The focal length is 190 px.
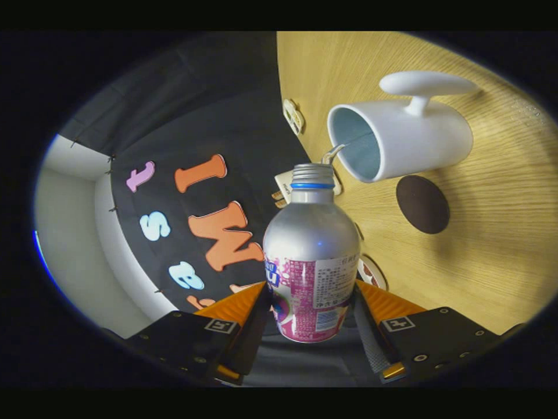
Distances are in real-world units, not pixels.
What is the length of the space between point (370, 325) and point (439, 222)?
0.612ft

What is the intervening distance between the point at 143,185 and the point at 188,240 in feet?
1.534

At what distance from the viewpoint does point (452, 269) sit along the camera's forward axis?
16.2 centimetres

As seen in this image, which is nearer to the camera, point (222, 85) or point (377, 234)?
point (377, 234)

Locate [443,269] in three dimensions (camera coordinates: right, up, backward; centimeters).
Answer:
(23.4, -9.9, -18.5)

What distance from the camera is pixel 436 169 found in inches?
5.78

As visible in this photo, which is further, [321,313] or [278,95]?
[278,95]

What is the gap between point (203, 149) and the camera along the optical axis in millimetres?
874

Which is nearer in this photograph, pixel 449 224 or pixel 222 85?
pixel 449 224

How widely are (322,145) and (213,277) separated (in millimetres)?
954

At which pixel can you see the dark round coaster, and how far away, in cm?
(422, 204), 19.7 cm

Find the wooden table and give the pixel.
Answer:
[508, 233]

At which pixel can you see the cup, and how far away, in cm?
(401, 137), 9.7 cm

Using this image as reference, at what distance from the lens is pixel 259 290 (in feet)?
0.413

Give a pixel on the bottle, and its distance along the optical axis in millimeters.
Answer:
(311, 256), 98 millimeters

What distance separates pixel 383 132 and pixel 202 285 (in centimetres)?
119.2

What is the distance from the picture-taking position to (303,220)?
10.6 centimetres

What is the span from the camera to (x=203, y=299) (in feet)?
3.344

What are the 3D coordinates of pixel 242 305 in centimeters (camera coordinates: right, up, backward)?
(-2.5, -6.8, -10.5)

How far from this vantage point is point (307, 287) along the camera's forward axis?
10.1 centimetres

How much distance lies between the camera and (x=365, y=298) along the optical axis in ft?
0.329
